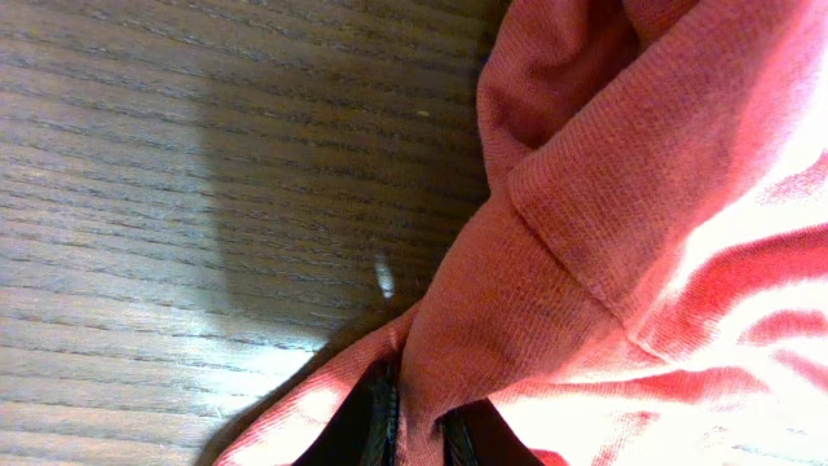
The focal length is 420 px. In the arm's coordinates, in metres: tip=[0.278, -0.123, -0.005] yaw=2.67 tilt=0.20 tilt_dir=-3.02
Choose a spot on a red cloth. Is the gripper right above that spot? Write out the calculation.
Red cloth: pixel (622, 308)
Spot straight below the gripper: (412, 382)
Error right in the picture ≈ 0.041 m
Error up in the picture ≈ 0.022 m
Picture right, in the arm's axes = (cos(yaw), sin(yaw)) = (cos(2.67), sin(2.67)) = (-0.891, 0.454)
Picture up, in the arm's axes = (-sin(yaw), cos(yaw)) = (-0.454, -0.891)
Move = error right * picture right + error up * picture up = 0.041 * (-0.891, 0.454) + 0.022 * (-0.454, -0.891) = (-0.047, -0.001) m
New position = tip + move = (0.278, -0.123) + (-0.047, -0.001) = (0.231, -0.124) m
Length of the move = sqrt((-0.047)^2 + (-0.001)^2) = 0.047 m
Lined up (within 0.02 m)? 0.047 >= 0.02, so no
